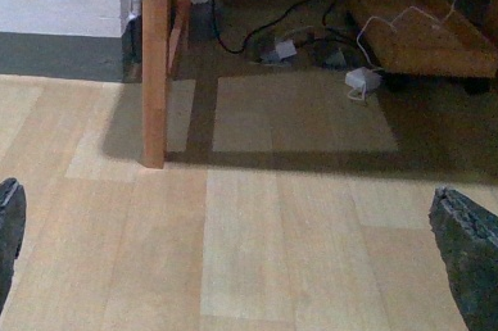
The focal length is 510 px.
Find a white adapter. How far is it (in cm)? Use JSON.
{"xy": [360, 80], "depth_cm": 109.5}
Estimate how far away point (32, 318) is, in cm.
63.6
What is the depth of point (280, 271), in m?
0.70
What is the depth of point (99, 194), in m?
0.83
